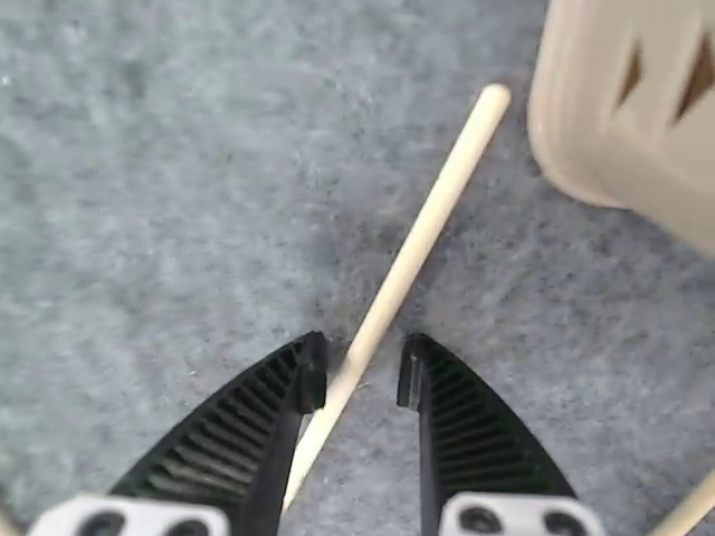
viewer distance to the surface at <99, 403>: 13.0 centimetres
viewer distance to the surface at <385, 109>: 10.3 centimetres
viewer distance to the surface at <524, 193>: 10.8 centimetres
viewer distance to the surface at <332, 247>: 11.4 centimetres
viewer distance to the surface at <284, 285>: 11.7 centimetres
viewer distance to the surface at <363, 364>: 12.4 centimetres
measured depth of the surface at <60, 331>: 12.3 centimetres
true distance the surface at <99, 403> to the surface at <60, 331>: 2.2 centimetres
